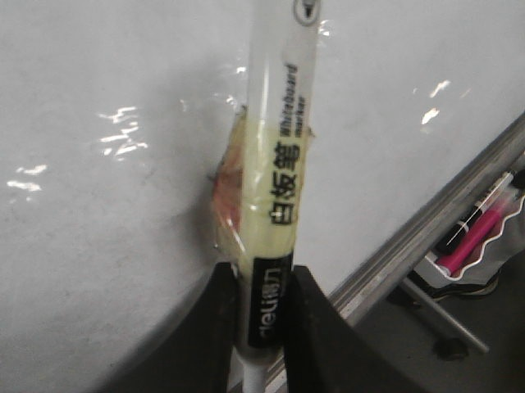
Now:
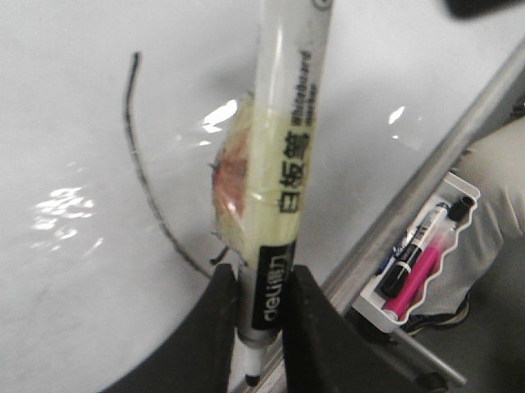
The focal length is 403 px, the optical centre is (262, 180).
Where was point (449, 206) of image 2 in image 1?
[515, 172]
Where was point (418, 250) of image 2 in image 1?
[478, 211]
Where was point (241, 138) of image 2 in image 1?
moved
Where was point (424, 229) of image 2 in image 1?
[488, 192]
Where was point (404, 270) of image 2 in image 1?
[461, 229]
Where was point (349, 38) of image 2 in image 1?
out of view
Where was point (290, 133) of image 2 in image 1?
moved
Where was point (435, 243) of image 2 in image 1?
[497, 207]
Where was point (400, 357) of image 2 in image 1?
[422, 320]
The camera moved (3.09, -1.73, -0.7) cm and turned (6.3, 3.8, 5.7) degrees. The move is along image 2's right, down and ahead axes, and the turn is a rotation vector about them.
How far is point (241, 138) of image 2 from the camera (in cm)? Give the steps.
Match in image 1: it moved, so can't triangulate
Depth ≈ 9.3 cm
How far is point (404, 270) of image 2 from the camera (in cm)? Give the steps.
Match in image 1: (461, 229)
Lens distortion: small
Without the rotation = (461, 229) rotated by (-6.3, -3.8, -5.7) degrees = (438, 254)
Shift in x = 438 − 404 = 34 px
Pixels from centre = 438 − 262 = 176 px
Depth = (focal length × move right − pixels from centre × move ahead) / shift = (403 × 3.09 − 176 × (-0.7)) / 34 = (1245.27 − (-123.2)) / 34 = 1368.47 / 34 = 40.2 cm
